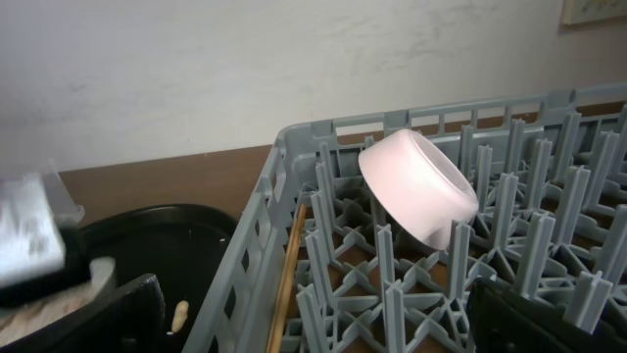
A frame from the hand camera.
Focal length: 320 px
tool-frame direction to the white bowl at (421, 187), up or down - Down.
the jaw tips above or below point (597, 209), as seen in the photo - Below.
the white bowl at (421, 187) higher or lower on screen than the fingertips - Higher.
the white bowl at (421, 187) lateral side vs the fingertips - Right.
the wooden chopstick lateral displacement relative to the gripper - Left by 2.3 centimetres.
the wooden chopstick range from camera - 28.5 centimetres.
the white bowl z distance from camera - 25.5 centimetres.
